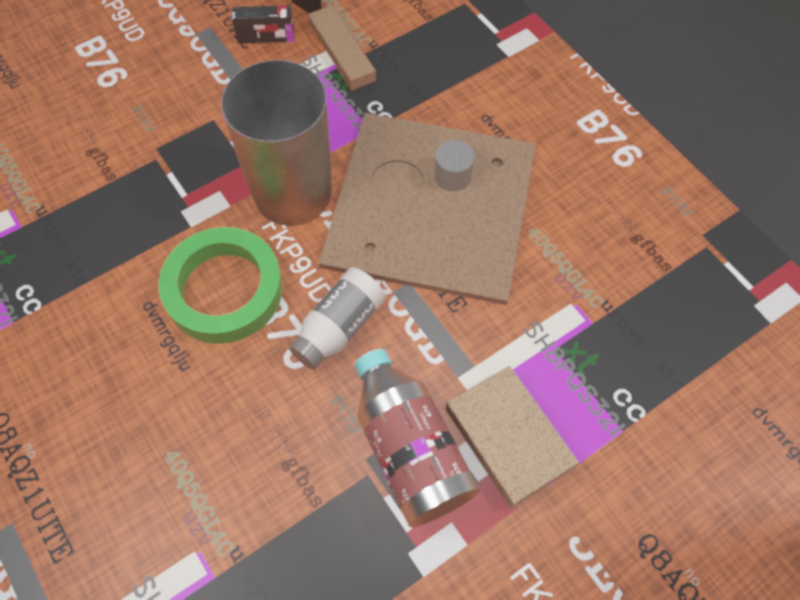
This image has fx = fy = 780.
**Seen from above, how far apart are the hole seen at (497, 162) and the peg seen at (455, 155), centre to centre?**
4.9 cm

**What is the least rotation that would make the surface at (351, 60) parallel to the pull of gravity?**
90°

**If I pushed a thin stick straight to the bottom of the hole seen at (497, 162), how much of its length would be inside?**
0.6 cm

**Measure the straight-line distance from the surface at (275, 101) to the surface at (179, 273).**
18.3 cm

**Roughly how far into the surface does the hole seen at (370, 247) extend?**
0.6 cm

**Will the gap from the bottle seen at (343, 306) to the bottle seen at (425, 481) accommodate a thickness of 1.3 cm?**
yes

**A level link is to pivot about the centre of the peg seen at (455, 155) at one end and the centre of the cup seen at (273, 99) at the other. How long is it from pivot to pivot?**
16.2 cm

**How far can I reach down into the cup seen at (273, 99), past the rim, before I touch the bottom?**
13.7 cm

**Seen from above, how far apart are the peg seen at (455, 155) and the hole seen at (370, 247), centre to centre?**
11.7 cm

